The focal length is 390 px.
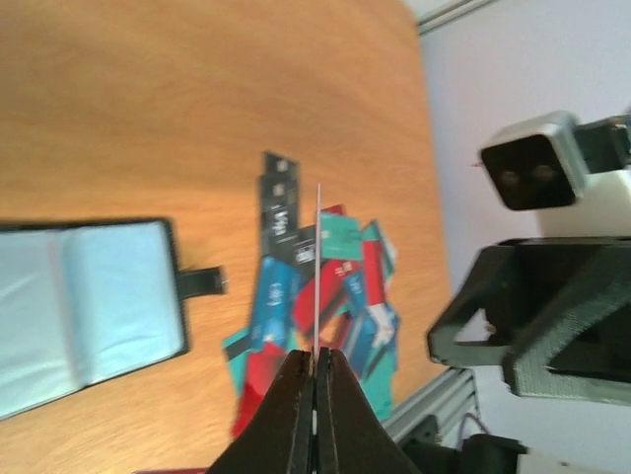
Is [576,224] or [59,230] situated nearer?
[576,224]

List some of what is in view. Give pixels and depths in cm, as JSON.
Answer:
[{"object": "card", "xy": [337, 274], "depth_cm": 45.8}, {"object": "holder", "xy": [90, 307], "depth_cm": 23.8}]

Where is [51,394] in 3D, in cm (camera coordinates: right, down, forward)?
(-14.7, 9.0, 21.5)

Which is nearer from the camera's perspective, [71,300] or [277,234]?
[71,300]

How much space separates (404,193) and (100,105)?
0.48 m

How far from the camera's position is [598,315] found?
147mm

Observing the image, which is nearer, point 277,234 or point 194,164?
point 194,164

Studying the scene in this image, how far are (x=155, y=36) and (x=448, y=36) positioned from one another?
0.68m

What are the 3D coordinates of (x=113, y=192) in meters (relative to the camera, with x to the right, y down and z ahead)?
(-0.140, -0.030, 0.270)

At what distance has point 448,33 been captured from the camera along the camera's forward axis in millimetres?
792

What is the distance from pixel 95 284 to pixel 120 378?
0.07 metres

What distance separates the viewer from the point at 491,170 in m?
0.21

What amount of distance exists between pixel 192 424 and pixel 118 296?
11.7 centimetres

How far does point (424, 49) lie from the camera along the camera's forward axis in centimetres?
82.2

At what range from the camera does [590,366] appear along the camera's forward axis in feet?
0.58

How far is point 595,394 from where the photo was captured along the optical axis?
14.8 centimetres

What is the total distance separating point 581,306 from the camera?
0.479 feet

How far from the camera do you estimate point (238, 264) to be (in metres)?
0.35
